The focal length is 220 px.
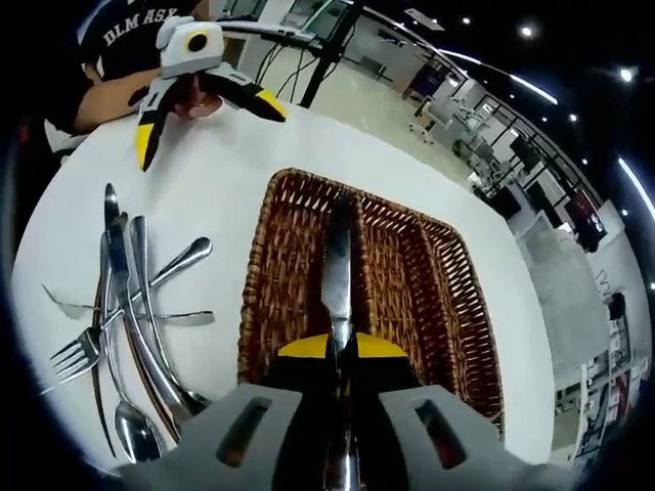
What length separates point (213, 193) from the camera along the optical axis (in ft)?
0.957

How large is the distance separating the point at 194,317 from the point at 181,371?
61 mm

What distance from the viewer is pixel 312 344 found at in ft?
0.322

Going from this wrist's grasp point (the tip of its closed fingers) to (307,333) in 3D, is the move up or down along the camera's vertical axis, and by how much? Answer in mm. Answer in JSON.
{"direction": "down", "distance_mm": 44}

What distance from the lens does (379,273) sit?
298 mm

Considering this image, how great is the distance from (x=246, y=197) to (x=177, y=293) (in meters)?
0.187

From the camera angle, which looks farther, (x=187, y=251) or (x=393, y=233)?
(x=393, y=233)

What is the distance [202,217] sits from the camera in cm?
25.6

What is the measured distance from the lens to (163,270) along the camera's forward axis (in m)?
0.182

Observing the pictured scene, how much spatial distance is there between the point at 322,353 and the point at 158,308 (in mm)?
195

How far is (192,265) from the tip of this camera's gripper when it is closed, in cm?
20.0

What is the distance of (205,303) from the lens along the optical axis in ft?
0.626

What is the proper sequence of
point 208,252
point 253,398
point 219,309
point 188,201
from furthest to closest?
point 188,201 → point 208,252 → point 219,309 → point 253,398

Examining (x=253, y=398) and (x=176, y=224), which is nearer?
(x=253, y=398)

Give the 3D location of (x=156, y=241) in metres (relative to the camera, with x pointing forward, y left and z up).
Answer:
(0.199, 0.228, -0.004)

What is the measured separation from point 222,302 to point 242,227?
114mm

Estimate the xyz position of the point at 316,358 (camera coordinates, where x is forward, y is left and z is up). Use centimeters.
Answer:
(8.5, 1.0, -5.3)

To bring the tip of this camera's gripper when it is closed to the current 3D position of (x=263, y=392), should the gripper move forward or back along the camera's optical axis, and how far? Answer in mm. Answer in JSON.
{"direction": "back", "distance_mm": 72}

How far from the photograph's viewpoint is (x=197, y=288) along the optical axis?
196mm

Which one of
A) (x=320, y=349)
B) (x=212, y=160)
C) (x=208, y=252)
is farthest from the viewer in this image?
(x=212, y=160)

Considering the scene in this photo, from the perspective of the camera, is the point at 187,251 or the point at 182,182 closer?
the point at 187,251

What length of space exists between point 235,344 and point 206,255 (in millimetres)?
112

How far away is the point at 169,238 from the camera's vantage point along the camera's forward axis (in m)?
0.212

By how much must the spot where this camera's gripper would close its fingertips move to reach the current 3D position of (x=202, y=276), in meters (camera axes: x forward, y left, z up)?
(0.080, 0.166, 0.013)

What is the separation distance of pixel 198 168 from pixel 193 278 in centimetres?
22.2

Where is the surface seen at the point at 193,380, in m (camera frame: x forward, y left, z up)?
(0.135, 0.135, -0.131)

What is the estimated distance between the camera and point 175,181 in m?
0.270
